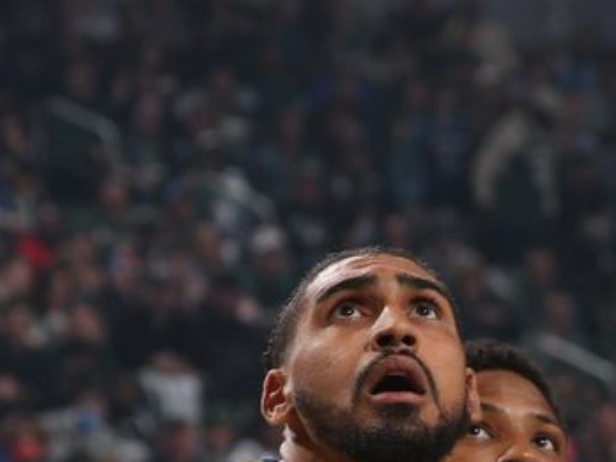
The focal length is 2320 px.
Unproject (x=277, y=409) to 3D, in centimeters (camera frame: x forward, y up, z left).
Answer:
(339, -26, 5)

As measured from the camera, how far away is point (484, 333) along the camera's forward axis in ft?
45.8

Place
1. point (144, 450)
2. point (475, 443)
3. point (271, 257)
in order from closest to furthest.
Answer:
1. point (475, 443)
2. point (144, 450)
3. point (271, 257)

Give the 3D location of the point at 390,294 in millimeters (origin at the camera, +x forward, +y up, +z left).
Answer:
(3362, -92, -119)

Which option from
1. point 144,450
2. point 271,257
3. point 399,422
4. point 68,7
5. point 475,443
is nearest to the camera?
point 399,422

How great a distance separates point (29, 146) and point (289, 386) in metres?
12.5

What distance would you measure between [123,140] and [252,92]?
130cm

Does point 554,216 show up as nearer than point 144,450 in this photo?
No

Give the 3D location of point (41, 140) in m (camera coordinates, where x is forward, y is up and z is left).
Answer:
(15.78, 0.61, 1.80)

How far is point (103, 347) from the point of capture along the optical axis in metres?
13.0

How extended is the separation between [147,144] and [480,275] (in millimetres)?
2604

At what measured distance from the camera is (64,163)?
1542cm

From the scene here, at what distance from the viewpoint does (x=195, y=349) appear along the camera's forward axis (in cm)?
1351

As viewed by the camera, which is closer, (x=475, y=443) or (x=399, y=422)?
(x=399, y=422)

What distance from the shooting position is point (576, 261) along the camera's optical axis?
1621 centimetres

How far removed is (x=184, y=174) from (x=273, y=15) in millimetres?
2305

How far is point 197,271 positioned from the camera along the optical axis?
14243 millimetres

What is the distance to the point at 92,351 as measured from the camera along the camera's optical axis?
41.8ft

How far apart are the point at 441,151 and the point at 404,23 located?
5.34 feet

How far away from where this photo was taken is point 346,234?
15681mm

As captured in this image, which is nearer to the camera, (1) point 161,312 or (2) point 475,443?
(2) point 475,443

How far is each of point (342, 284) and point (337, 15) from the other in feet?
47.5

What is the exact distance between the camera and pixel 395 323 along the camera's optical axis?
3.29m
